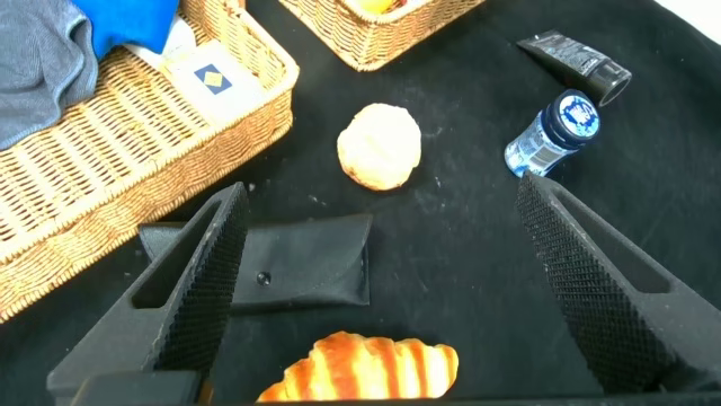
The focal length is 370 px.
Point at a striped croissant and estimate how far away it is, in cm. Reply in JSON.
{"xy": [356, 367], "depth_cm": 23.4}
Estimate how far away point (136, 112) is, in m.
0.321
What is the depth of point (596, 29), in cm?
52.8
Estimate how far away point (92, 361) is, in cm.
6.2
